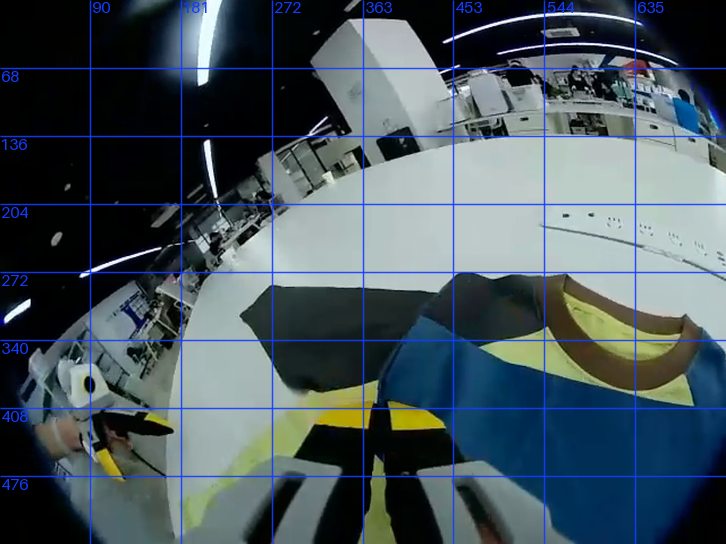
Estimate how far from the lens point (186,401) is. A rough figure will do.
It's 26 cm away.
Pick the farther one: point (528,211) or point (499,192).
Point (499,192) lies farther out.
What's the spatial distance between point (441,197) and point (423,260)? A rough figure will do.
About 19 cm apart.
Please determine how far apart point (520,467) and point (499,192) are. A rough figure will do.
It's about 36 cm.
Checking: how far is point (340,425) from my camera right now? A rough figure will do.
Maybe 8 cm.
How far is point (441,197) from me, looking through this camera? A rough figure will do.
About 38 cm.
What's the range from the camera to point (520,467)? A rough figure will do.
Point (520,467) sits about 8 cm away.
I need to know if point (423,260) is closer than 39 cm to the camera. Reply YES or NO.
YES
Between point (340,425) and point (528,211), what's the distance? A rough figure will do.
That's roughly 30 cm.
